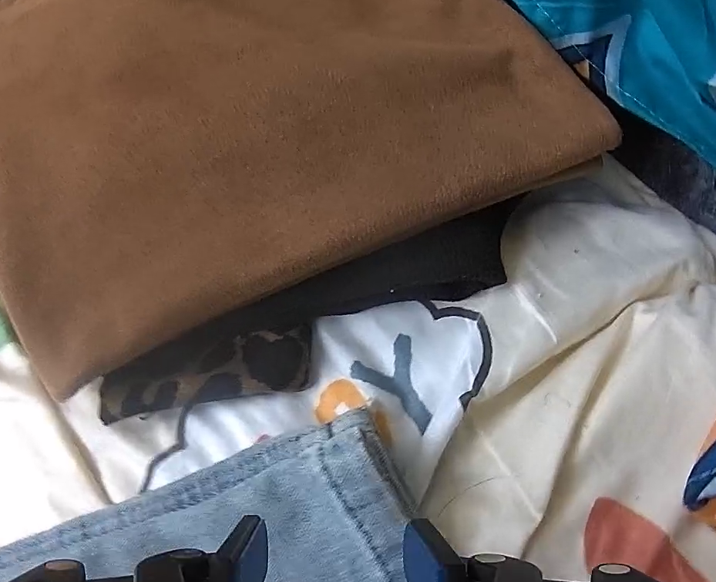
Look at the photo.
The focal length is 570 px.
pixel <634, 52> distance from viewpoint	26.8 centimetres
measured depth of pixel <618, 410>	21.0 centimetres
pixel <492, 122> depth (from camera)	23.5 centimetres
pixel <32, 19> depth estimate	24.9 centimetres
